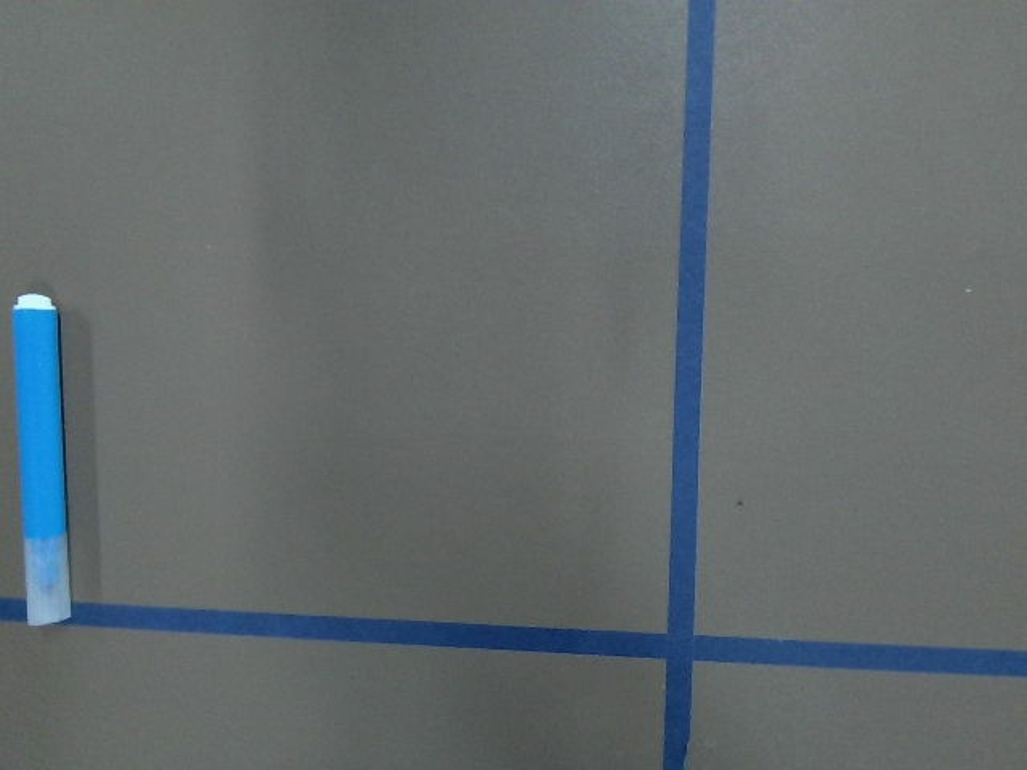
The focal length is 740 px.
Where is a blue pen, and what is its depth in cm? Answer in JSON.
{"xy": [40, 457], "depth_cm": 29.8}
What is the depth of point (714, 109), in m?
0.28
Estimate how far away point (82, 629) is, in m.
0.31
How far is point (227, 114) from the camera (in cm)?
29.7
